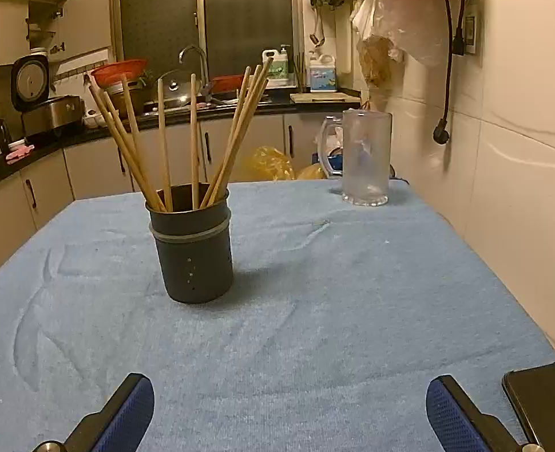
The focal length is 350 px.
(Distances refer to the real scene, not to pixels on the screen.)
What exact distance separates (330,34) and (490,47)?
57.23 inches

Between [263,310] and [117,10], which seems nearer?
[263,310]

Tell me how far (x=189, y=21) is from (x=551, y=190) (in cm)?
208.0

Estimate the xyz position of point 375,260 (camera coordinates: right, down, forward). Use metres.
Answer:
(0.115, 0.039, 0.402)

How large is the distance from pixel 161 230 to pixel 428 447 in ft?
0.919

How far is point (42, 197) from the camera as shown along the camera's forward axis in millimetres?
1320

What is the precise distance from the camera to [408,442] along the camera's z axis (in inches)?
7.33

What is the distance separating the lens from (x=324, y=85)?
179.5 cm

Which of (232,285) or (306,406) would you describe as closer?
(306,406)

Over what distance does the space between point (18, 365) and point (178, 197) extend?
0.796 feet

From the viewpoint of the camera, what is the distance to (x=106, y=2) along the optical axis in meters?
1.636

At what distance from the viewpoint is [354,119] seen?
518 mm

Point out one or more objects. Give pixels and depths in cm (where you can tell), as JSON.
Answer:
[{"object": "black phone", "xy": [547, 404], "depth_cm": 18.0}, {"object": "chopsticks", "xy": [193, 140]}, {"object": "clear glass mug", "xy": [364, 156]}]

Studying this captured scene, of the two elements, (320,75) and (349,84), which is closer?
(349,84)

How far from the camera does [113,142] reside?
4.930 feet

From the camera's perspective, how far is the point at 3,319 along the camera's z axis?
12.59 inches

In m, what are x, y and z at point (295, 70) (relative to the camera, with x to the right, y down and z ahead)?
(0.096, -0.906, 1.896)

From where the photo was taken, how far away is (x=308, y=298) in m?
0.342
